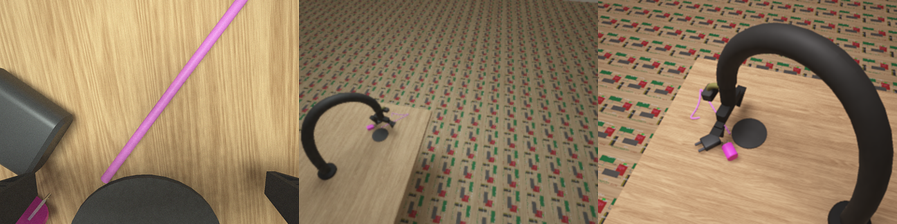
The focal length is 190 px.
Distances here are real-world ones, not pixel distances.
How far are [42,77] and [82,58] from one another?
2.5 cm

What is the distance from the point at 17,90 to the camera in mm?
89

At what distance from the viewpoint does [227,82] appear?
10.4 cm

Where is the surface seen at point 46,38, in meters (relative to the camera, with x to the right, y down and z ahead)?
(-0.055, -0.039, 0.100)

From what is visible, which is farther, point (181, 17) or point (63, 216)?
point (63, 216)

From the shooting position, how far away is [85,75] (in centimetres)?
10.4

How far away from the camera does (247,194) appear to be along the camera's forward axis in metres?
0.115

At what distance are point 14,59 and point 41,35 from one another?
0.066 ft

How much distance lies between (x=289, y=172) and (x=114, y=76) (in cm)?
11.8

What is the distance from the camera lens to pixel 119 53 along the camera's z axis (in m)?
0.101

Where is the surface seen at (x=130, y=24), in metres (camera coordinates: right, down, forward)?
(-0.010, -0.046, 0.099)

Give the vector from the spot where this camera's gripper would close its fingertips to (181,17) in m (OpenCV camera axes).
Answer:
(0.016, -0.083, 0.011)

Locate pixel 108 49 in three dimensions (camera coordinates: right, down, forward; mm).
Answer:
(-22, -33, 101)

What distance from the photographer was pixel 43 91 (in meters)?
0.105

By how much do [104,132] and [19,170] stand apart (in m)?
0.045

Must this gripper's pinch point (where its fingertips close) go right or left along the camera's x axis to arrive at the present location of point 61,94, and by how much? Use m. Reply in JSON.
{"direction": "left", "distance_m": 0.050}

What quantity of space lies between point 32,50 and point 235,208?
5.93 inches

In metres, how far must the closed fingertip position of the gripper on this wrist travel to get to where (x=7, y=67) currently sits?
0.099

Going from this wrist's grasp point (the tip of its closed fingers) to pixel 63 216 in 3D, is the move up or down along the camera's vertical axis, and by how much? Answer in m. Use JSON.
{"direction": "down", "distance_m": 0.033}

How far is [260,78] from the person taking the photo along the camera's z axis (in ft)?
0.339

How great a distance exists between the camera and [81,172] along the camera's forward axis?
11.3 centimetres

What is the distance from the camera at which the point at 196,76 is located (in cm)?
10.3
